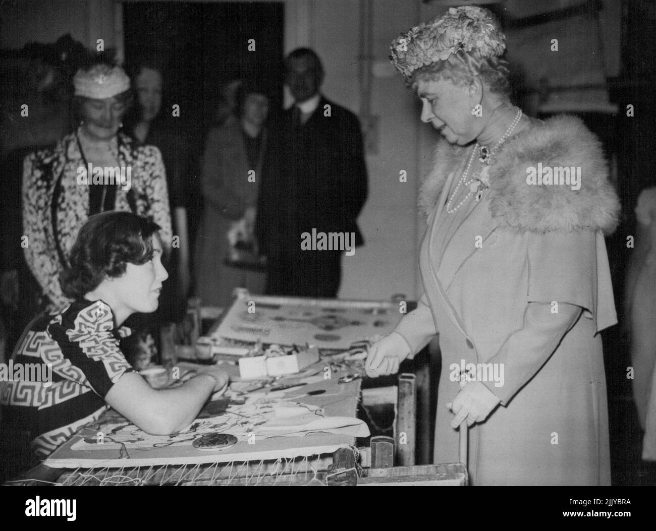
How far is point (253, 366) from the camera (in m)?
2.102
